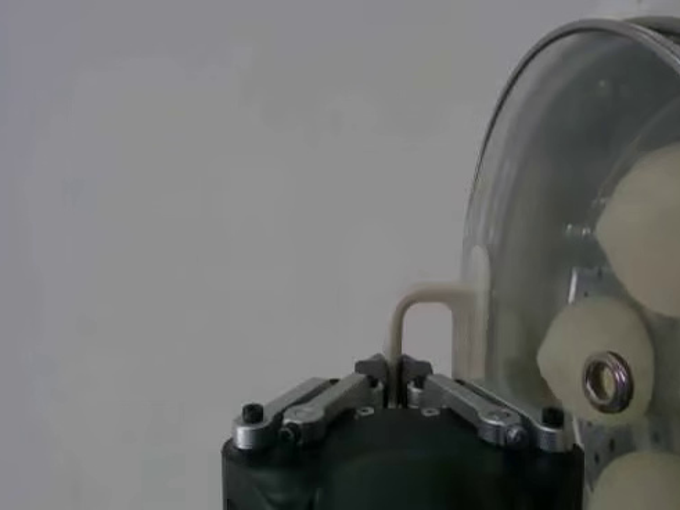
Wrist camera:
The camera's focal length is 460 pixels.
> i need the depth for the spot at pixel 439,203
~49.0 centimetres.
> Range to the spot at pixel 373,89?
~47.8 centimetres.
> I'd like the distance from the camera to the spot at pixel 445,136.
~48.3 centimetres.
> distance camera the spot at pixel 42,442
~51.8 centimetres.
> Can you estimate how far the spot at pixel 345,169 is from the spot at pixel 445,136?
~11.3 centimetres.
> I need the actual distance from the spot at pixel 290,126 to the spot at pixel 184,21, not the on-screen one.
~14.8 centimetres.
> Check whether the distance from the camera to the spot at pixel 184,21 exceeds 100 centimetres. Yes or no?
No.
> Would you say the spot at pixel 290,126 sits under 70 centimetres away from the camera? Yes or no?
Yes.
